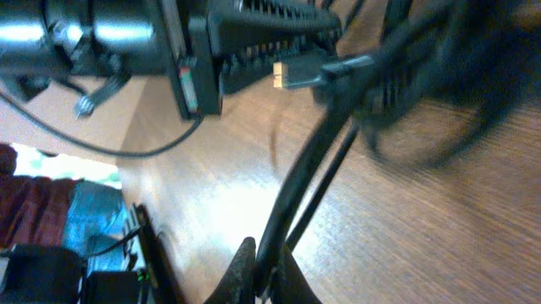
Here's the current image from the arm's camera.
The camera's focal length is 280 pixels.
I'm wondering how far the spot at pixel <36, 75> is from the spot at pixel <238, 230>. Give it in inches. ~8.0 in.
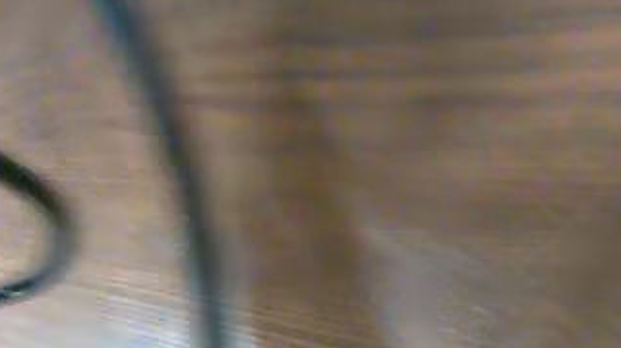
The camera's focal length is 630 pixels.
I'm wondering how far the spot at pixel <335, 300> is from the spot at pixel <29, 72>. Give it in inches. ~8.8 in.
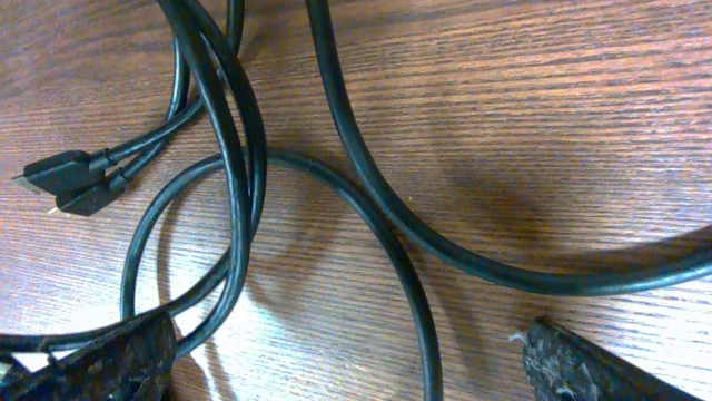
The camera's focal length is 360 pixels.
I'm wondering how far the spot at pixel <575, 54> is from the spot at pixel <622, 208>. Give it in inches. ~1.6 in.
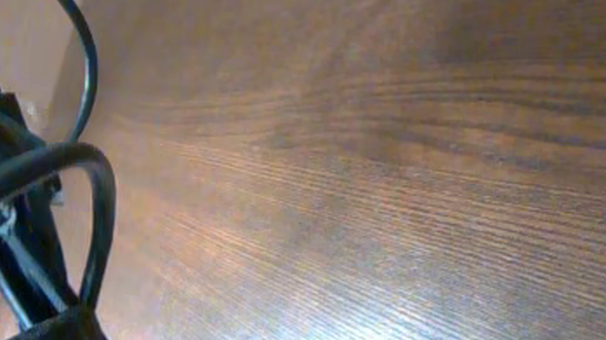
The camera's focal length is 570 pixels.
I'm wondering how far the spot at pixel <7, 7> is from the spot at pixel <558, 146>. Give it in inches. ~32.6 in.
